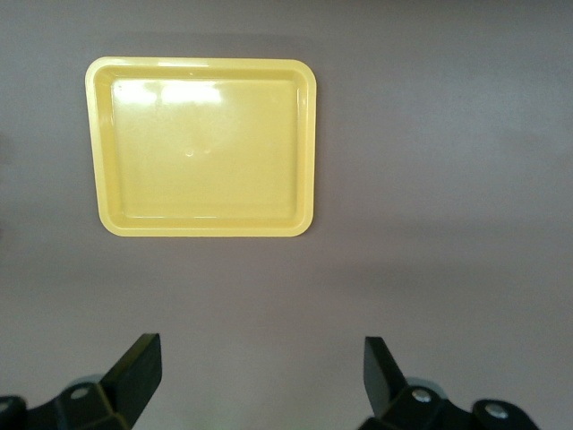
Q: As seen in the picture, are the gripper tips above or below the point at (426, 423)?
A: Above
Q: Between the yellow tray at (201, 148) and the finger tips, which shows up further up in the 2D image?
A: The yellow tray at (201, 148)
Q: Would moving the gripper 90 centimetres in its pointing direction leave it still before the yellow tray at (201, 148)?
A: No
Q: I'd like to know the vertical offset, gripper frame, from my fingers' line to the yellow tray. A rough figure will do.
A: 12 centimetres up
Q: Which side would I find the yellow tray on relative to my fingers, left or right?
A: Left
